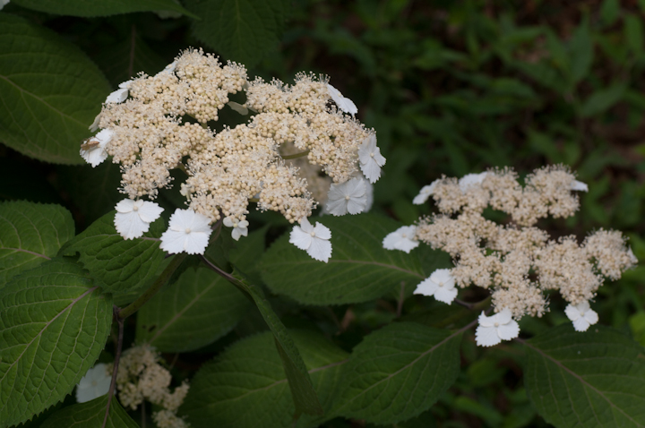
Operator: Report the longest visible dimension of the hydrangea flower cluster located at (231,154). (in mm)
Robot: 132 mm
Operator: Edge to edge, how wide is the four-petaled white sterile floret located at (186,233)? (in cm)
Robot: 2.3 cm
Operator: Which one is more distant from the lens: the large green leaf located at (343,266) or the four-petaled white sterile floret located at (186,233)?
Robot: the large green leaf
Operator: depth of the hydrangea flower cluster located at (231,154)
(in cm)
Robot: 36.6 cm
